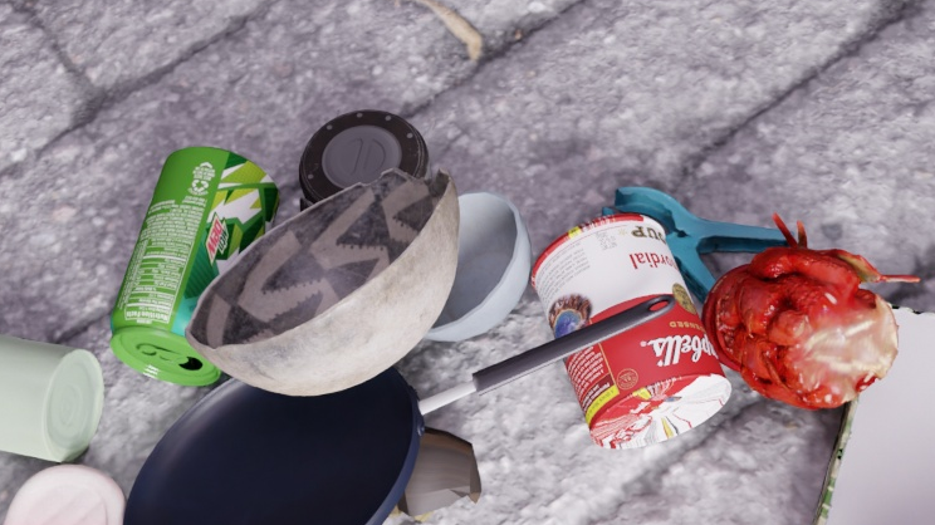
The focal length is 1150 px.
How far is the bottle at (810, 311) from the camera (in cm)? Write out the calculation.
Opposite edges: (716, 281), (892, 364)
Real size ≈ 11.2 cm
Apparent size = √((892 - 716)² + (364 - 281)²) = 195 px
Distance from the camera = focal length × real size / apparent size = 1150 × 11.2 / 195 = 66.1 cm
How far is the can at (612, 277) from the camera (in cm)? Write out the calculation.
Opposite edges: (588, 222), (671, 437)
Real size ≈ 14.0 cm
Apparent size = √((671 - 588)² + (437 - 222)²) = 230 px
Distance from the camera = focal length × real size / apparent size = 1150 × 14.0 / 230 = 70.0 cm
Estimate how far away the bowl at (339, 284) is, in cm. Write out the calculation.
Opposite edges: (191, 346), (457, 193)
Real size ≈ 18.2 cm
Apparent size = √((457 - 191)² + (346 - 193)²) = 307 px
Distance from the camera = focal length × real size / apparent size = 1150 × 18.2 / 307 = 68.2 cm
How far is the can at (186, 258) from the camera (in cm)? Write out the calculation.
Opposite edges: (231, 151), (154, 377)
Real size ≈ 16.0 cm
Apparent size = √((231 - 154)² + (377 - 151)²) = 239 px
Distance from the camera = focal length × real size / apparent size = 1150 × 16.0 / 239 = 77.0 cm
